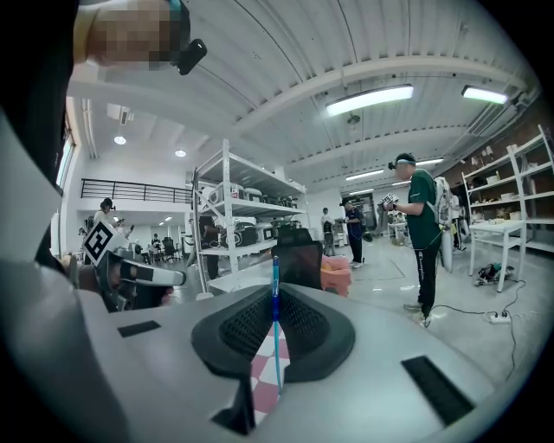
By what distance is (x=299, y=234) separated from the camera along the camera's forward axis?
1.316 meters

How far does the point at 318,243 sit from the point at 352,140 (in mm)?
2755

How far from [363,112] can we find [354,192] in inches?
134.37

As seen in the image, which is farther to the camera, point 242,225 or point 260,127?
point 260,127

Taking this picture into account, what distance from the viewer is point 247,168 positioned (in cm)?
134.5

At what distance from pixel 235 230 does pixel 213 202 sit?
1.211 feet

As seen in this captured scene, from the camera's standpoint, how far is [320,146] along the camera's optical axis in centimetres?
276.2

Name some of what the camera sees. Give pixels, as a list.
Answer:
- thin blue stick (274, 271)

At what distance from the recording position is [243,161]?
3.995 feet

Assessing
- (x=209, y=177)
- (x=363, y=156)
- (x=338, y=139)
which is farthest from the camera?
(x=363, y=156)

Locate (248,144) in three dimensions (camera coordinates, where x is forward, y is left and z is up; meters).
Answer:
(2.212, 0.532, 1.417)

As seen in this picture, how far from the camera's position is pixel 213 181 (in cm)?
155.4

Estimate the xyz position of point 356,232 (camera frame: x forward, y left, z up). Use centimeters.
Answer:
(293.6, -197.0, -28.7)

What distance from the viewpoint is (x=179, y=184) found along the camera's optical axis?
18.977 ft

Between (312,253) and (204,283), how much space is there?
1202mm

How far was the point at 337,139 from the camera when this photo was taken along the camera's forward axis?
2.481 m

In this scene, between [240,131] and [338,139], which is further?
[338,139]

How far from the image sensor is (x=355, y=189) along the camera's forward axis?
452.3 cm
